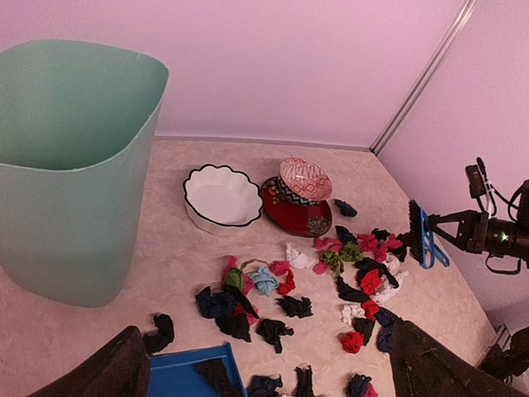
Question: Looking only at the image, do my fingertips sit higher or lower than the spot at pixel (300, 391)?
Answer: higher

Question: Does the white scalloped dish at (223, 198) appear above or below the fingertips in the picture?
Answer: above

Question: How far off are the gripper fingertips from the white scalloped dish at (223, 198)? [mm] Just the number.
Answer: 446

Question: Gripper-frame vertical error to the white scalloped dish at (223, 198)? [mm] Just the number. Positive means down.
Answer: 146

